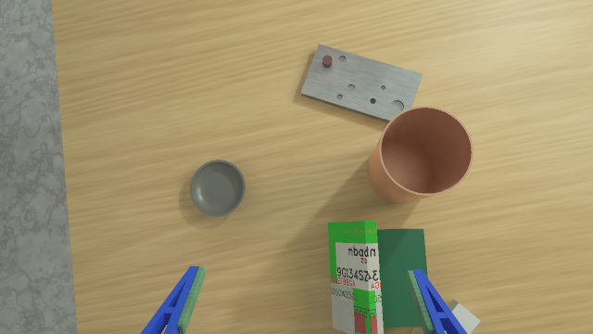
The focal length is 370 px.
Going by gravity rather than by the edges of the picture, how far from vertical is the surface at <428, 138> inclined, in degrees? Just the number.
0
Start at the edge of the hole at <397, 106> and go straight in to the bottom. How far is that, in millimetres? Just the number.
5
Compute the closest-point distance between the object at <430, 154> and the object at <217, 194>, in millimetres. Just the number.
166
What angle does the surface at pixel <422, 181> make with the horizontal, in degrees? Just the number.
0
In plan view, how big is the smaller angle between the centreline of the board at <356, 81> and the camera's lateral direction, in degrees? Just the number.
20
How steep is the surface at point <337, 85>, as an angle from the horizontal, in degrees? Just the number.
0
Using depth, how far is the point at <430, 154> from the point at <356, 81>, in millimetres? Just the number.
141
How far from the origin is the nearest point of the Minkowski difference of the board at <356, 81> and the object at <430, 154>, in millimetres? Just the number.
17
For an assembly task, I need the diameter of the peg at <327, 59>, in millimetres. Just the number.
14
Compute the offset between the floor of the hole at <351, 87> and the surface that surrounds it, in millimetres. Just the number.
4
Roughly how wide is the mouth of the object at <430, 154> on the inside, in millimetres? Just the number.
84
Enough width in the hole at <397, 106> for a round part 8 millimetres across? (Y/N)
Y.
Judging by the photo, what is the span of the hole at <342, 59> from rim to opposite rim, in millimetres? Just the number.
10
